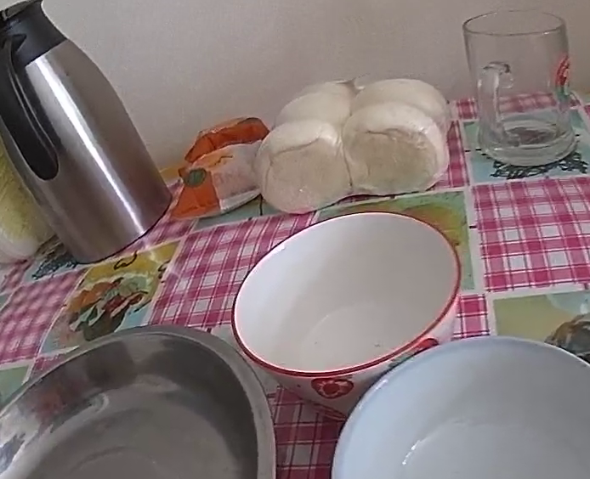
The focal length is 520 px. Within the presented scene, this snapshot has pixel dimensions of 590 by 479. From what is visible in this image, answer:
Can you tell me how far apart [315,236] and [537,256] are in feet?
0.458

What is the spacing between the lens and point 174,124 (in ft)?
2.100

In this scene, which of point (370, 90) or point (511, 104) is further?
point (370, 90)

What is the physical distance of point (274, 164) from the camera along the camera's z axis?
1.321 ft

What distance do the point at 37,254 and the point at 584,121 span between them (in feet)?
2.040

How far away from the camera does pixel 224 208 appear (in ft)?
1.521

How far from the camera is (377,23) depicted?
53.4cm

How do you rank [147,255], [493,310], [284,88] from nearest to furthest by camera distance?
[493,310], [147,255], [284,88]

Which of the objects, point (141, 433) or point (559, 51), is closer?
point (141, 433)

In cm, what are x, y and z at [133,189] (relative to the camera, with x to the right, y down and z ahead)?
(-16.1, -5.6, 50.7)

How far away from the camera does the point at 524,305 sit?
0.280m

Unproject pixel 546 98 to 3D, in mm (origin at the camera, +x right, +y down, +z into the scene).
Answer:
(183, -119, 359)

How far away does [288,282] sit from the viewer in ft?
0.975

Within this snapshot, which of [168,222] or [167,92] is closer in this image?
[168,222]

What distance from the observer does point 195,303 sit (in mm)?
384

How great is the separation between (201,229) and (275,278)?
19.6 centimetres

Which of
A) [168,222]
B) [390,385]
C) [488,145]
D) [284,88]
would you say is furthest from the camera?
[284,88]

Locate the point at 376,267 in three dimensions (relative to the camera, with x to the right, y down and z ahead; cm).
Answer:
(4.7, 1.6, 30.0)

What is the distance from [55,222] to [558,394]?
19.14 inches

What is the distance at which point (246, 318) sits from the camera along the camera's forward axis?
26.6 centimetres

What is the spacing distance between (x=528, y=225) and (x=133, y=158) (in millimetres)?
370

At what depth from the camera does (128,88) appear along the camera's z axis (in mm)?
617

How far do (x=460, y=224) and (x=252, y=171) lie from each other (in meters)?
0.195
